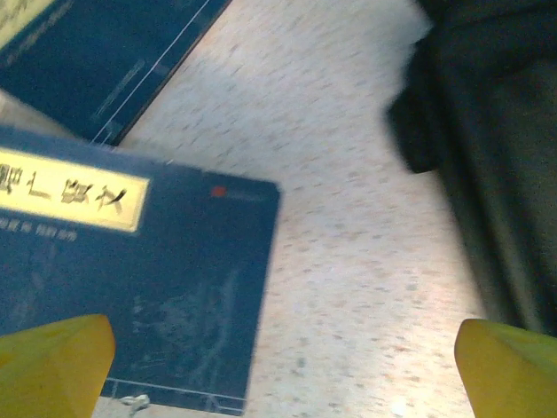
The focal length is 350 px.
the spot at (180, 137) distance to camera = 22.6 cm
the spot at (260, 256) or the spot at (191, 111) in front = the spot at (260, 256)
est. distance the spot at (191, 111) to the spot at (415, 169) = 15.6 cm
